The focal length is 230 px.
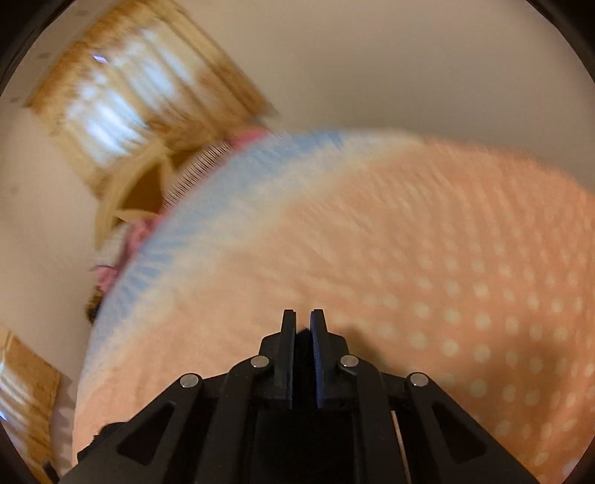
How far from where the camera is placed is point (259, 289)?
233 millimetres

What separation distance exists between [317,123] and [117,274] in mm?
1919

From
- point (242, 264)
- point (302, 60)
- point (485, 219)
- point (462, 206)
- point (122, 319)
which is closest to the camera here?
point (485, 219)

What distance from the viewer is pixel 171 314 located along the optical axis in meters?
0.334

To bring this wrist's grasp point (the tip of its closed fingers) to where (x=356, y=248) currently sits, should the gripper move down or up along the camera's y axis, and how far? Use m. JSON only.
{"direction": "up", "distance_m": 0.043}

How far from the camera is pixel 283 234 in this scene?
0.917 ft

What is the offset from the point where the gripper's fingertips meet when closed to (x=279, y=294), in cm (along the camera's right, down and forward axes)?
(-1.9, -0.1, 8.1)

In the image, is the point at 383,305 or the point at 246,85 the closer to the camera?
the point at 383,305

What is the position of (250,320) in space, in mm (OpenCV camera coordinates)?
(-46, 61, 210)

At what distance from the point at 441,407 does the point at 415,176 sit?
231 millimetres

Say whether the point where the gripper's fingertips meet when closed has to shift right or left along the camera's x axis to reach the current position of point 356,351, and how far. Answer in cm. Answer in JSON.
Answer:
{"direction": "right", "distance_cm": 3.5}

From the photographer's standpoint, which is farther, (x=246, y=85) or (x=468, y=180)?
(x=246, y=85)

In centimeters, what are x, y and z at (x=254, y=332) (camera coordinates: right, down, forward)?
(-4.0, 6.8, 19.5)

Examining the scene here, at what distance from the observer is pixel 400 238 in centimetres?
17.6

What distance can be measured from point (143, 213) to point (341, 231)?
6.017 ft

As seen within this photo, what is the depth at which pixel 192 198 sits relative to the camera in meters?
0.968

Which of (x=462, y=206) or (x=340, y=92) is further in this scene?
(x=340, y=92)

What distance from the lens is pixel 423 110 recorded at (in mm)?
896

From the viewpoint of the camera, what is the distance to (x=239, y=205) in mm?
472

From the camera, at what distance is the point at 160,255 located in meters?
0.660

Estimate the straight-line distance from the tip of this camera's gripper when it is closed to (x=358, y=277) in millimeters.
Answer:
66

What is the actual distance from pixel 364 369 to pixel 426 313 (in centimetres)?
7.6

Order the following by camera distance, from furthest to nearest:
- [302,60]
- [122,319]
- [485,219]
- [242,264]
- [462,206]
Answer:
1. [302,60]
2. [122,319]
3. [242,264]
4. [462,206]
5. [485,219]

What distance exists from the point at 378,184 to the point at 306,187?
126 mm

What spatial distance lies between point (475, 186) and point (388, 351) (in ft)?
0.561

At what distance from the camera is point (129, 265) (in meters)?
1.105

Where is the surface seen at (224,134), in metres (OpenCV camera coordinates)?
(-0.560, -0.910, 1.467)
